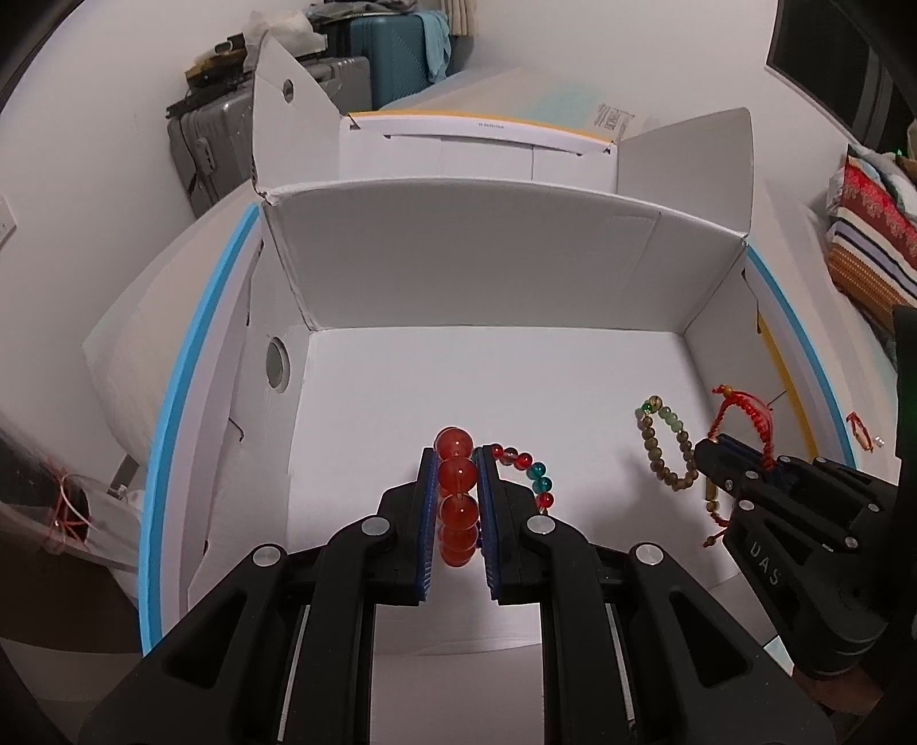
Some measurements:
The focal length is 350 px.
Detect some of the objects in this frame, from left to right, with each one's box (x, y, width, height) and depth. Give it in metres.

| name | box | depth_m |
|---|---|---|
| white cardboard box | [139, 41, 730, 665] | 0.232 |
| gray suitcase | [168, 57, 203, 160] | 0.415 |
| red green bead bracelet | [491, 444, 63, 70] | 0.203 |
| brown green bead bracelet | [634, 396, 65, 96] | 0.229 |

